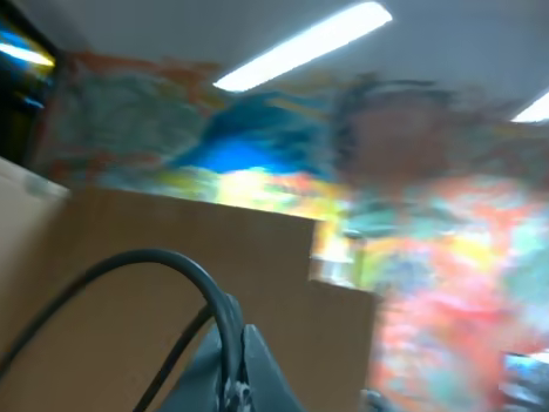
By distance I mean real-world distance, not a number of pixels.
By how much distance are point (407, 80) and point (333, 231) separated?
103.2cm

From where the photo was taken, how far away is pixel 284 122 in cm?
251.7

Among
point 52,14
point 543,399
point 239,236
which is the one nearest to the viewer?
point 239,236

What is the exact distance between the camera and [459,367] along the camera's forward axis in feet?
7.293

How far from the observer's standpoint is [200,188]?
2.506 metres

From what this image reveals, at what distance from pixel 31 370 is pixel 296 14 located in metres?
2.073

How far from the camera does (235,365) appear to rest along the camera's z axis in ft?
0.232

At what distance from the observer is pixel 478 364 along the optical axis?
2.216m

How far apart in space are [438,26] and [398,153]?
2.370 ft

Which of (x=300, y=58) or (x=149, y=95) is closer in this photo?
(x=300, y=58)

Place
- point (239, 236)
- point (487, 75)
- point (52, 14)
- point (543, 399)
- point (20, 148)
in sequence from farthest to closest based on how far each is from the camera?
1. point (20, 148)
2. point (52, 14)
3. point (487, 75)
4. point (543, 399)
5. point (239, 236)

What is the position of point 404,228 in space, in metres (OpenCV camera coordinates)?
(0.769, 0.134, 2.366)

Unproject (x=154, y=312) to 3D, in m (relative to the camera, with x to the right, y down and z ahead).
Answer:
(-0.288, 0.255, 0.881)

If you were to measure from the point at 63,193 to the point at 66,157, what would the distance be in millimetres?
1998

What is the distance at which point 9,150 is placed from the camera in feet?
8.606

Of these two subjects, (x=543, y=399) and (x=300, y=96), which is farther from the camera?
(x=300, y=96)

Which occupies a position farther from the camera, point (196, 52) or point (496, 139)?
point (196, 52)

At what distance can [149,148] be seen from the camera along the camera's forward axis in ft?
8.501

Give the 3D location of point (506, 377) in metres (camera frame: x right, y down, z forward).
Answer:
(1.248, 0.930, 2.174)

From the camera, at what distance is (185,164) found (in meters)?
2.542

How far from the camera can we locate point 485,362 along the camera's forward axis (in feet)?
7.254

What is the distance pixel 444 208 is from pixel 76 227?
6.800 feet

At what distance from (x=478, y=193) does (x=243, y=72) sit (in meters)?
1.568
